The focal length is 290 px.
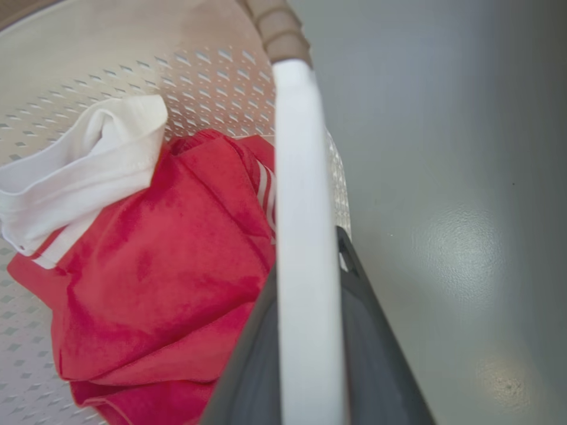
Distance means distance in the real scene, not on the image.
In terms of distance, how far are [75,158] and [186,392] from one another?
0.145 metres

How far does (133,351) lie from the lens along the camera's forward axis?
0.534 ft

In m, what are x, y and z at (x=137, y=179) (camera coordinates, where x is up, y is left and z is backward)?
(0.018, 0.079, -0.164)

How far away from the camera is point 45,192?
0.157 metres

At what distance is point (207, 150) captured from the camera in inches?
6.82

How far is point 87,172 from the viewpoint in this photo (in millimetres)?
158

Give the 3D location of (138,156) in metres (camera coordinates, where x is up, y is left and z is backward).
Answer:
(0.030, 0.077, -0.160)

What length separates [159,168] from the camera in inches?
6.71

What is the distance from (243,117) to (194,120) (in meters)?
0.033

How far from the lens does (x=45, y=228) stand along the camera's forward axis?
0.549 ft

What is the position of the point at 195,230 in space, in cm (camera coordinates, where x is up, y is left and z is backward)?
(-1.0, 4.7, -15.9)

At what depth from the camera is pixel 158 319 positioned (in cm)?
16.0

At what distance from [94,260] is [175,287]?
0.049 meters

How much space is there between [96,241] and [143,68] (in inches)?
3.91

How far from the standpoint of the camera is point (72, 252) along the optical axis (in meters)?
0.176

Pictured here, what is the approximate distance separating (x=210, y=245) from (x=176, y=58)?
9.8 cm

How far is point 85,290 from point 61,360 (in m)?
0.045

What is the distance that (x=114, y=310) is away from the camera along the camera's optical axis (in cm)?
16.3
